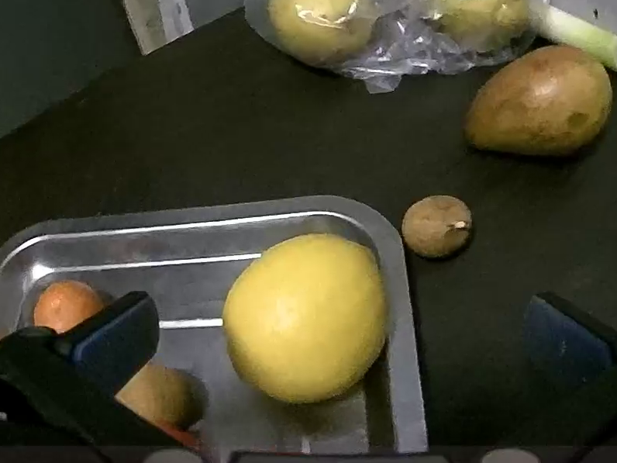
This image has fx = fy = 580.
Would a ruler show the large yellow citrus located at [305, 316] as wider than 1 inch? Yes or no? Yes
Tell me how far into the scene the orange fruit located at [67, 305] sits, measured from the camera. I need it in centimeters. About 21.7 centimeters
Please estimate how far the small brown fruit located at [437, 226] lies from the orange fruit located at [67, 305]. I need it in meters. About 0.159 meters
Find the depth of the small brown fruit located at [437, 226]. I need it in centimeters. About 23.1 centimeters
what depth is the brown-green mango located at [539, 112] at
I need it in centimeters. About 24.9 centimeters
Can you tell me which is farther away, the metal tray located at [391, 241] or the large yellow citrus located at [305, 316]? The metal tray
